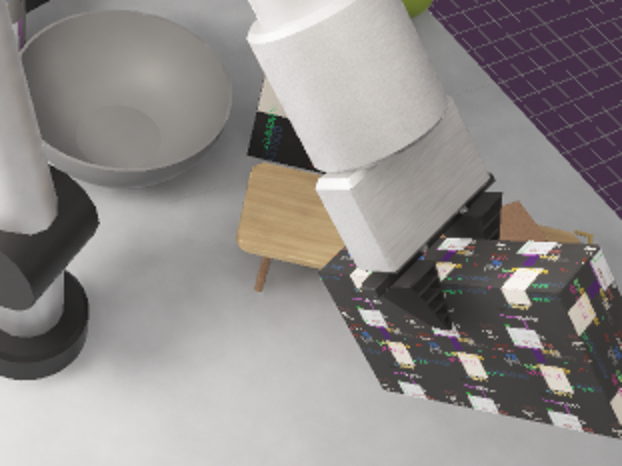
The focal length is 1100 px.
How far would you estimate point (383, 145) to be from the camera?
20.17 inches

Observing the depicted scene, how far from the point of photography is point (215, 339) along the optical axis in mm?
893

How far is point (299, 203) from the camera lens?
91.0 cm

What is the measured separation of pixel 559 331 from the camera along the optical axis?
0.520 metres

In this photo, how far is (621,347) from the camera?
534 millimetres

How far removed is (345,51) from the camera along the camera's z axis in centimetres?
49.3

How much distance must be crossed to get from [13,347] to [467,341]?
1.271 ft

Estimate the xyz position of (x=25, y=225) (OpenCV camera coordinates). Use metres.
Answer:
(-0.190, -0.005, 0.720)

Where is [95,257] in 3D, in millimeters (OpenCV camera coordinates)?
(-182, 20, 918)

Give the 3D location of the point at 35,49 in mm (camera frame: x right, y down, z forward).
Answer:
(-245, -164, 962)

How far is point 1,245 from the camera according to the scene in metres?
0.714

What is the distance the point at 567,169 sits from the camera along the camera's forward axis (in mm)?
1083

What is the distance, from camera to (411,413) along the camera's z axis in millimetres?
888
